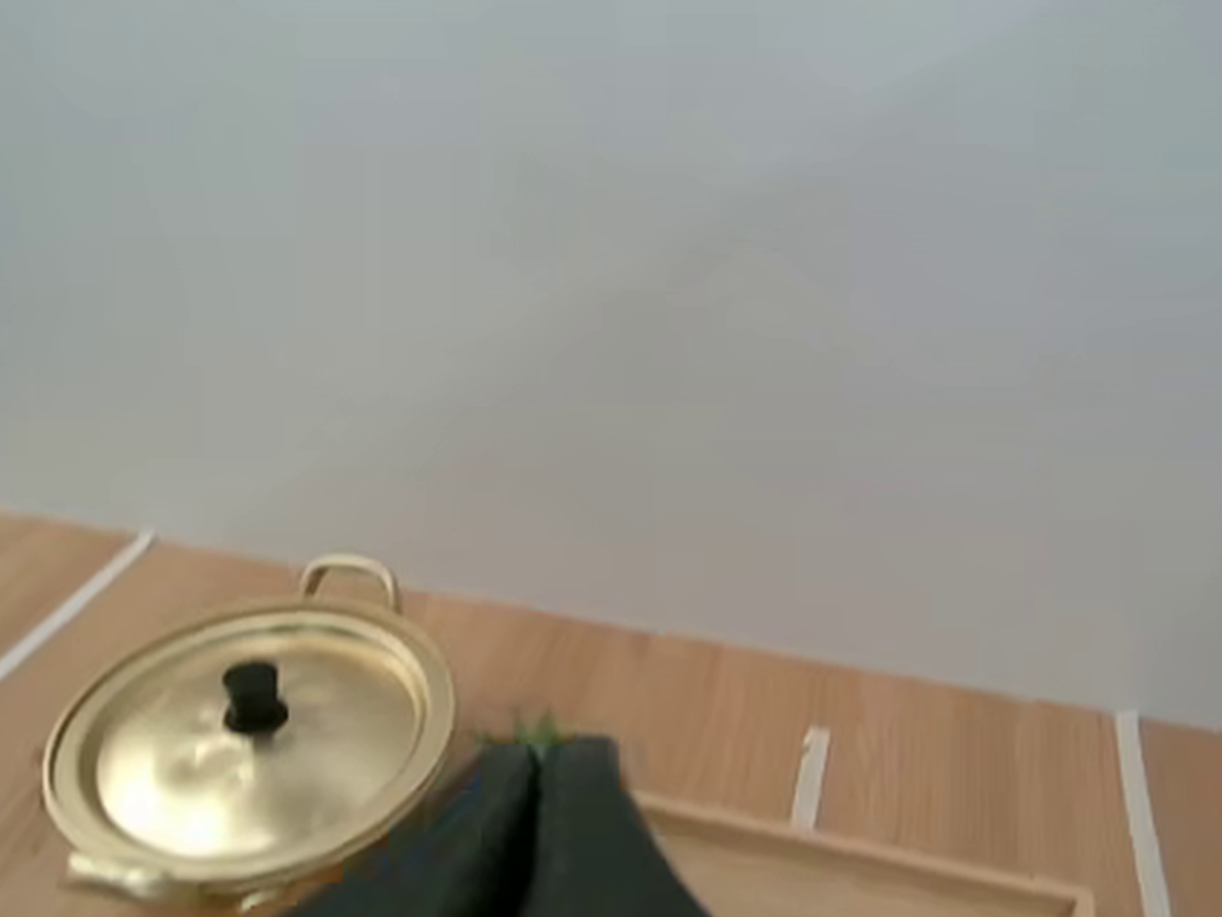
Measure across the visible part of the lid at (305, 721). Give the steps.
Physical span ≈ 16.7 cm
Opposite edges: (69, 838), (439, 656)
Apparent span = sqrt((439 - 69)^2 + (838 - 656)^2) = 412 px
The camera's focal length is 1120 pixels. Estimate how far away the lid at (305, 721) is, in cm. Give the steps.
Distance = focal length * physical span / apparent span = 1120 * 16.7 / 412 = 45.4 cm
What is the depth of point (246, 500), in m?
0.694
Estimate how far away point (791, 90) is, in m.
0.499
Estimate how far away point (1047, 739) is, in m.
0.597
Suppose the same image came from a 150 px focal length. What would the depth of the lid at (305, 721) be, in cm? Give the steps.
Distance = focal length * physical span / apparent span = 150 * 16.7 / 412 = 6.1 cm
